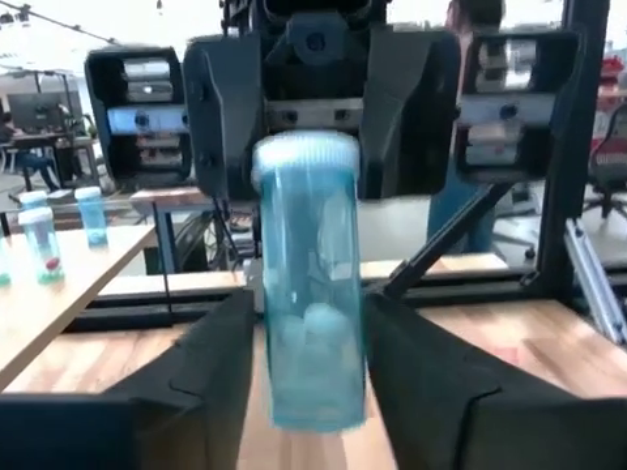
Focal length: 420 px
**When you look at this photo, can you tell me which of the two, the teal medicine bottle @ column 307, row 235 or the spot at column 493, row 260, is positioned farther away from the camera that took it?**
The spot at column 493, row 260.

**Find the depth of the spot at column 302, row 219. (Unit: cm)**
9.9 cm.

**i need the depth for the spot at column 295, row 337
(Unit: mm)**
97 mm.

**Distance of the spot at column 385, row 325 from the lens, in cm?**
9.0 cm.

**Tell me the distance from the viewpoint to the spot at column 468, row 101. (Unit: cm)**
17.1 cm.

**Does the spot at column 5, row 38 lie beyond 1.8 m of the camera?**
Yes.

